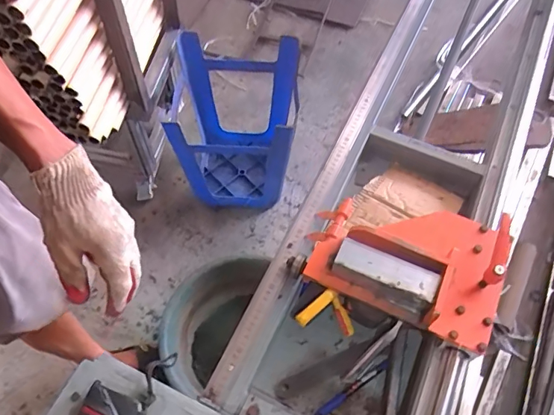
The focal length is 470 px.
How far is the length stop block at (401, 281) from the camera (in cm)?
64.2
